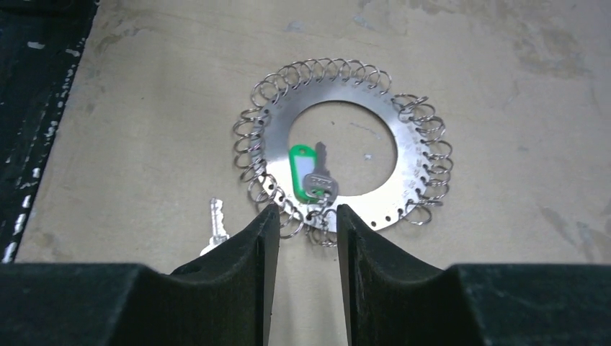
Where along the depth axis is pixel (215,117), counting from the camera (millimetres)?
It's roughly 245 millimeters from the lens.
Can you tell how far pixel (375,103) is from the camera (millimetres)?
Looks like 266 millimeters.
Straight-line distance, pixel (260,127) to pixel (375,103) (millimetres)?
Looks like 100 millimeters.
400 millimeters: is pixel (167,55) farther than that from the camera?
no
